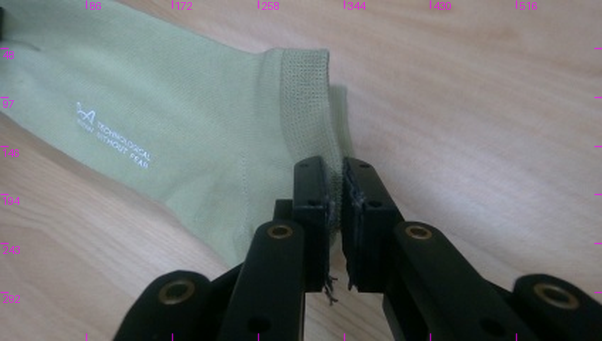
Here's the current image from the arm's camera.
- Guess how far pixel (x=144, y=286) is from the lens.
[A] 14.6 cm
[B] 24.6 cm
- [A] 14.6 cm
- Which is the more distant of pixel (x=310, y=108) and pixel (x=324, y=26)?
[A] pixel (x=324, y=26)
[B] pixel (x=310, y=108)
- [A] pixel (x=324, y=26)
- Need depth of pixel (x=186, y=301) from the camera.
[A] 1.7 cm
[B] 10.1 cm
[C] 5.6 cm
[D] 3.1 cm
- [C] 5.6 cm
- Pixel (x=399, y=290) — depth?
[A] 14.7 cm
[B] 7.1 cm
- [B] 7.1 cm
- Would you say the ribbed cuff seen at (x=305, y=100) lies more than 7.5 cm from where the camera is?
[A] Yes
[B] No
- [A] Yes
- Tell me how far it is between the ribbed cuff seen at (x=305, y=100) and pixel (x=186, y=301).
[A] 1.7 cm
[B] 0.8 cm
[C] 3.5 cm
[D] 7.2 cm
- [D] 7.2 cm
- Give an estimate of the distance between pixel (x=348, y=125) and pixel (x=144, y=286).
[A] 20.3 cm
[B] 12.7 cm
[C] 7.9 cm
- [B] 12.7 cm
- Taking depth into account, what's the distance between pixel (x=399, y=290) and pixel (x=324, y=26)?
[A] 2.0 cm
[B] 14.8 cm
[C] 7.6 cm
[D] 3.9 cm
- [B] 14.8 cm
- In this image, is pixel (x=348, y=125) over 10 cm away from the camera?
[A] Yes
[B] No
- [A] Yes
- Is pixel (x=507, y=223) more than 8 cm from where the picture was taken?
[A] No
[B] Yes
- [B] Yes
